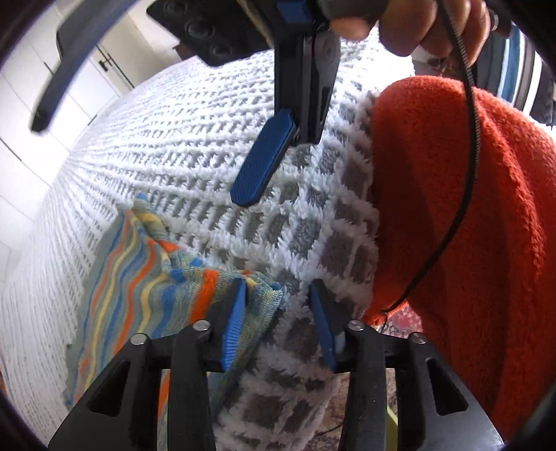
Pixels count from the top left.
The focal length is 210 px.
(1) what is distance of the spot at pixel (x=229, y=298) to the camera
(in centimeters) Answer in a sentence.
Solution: The estimated depth of the spot at pixel (x=229, y=298) from the camera is 9.5 cm.
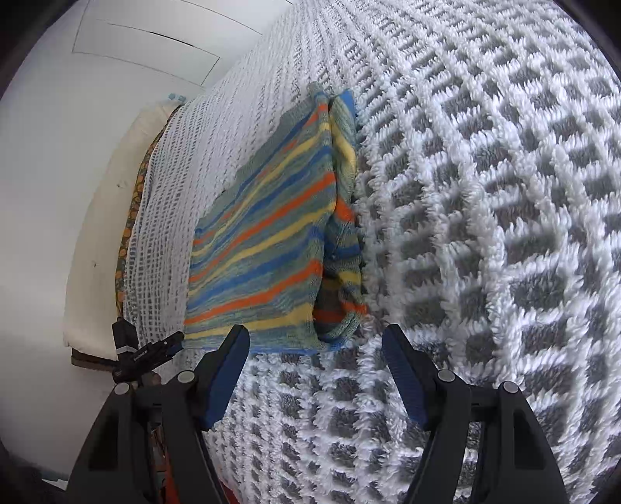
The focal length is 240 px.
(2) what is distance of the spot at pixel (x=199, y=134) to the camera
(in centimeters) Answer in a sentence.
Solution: The estimated depth of the spot at pixel (x=199, y=134) from the camera is 83.1 cm.
